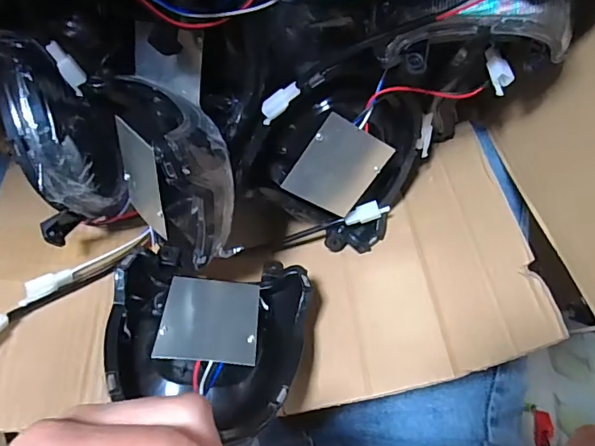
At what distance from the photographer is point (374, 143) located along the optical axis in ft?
1.18

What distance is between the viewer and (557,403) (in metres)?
0.74

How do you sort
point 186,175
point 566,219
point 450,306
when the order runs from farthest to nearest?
point 450,306, point 566,219, point 186,175

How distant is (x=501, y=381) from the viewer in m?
0.38

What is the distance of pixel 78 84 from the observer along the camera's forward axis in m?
0.34

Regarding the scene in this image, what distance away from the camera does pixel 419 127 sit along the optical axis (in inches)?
14.75

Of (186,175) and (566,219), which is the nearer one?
(186,175)

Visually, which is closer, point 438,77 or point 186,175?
point 186,175

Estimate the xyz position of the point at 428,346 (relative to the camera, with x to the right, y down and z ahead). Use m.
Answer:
(0.097, 0.090, 0.353)

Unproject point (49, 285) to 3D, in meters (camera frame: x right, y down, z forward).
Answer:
(-0.176, 0.044, 0.361)

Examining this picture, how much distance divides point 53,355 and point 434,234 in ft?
0.96

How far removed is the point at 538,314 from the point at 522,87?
17.5 cm

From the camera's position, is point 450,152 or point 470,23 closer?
point 470,23

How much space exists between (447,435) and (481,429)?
0.03 meters

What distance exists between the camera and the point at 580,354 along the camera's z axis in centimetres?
66.9

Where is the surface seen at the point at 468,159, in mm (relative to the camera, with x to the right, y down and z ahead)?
(146, -54, 399)

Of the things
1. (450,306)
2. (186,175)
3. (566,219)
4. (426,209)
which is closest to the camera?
(186,175)

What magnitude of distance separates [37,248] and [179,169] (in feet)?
0.61

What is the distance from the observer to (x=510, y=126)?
0.38 metres

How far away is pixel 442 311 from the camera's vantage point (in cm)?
36.0

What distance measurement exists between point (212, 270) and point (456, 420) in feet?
0.74

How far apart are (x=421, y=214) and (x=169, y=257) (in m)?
0.21

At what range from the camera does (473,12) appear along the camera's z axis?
280 mm
